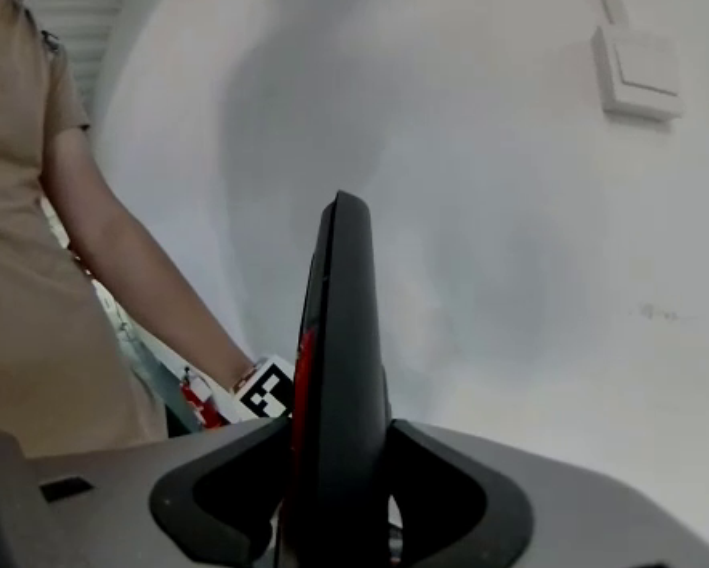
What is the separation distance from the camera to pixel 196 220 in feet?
2.096

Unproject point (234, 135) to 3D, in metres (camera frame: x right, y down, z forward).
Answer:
(-0.256, -0.328, 0.457)

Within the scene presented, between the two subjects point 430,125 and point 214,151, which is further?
point 214,151

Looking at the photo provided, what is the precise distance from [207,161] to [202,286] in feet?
1.325

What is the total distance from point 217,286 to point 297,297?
33.7cm

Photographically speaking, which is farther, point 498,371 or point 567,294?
point 498,371

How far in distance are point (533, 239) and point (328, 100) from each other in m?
0.354

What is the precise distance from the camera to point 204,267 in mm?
689

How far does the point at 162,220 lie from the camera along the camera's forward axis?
71.3 centimetres

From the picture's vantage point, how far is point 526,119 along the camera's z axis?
0.720 ft

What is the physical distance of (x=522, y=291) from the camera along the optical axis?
0.946 ft

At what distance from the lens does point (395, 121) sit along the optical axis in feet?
0.985

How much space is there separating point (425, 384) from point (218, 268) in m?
0.627

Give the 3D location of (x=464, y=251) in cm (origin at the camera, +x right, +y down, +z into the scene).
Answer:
(14.9, -4.6, 31.5)

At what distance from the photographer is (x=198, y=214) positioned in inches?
24.59

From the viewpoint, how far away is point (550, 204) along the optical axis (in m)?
0.238

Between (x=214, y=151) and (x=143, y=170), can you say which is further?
(x=143, y=170)

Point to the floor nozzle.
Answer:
(342, 381)
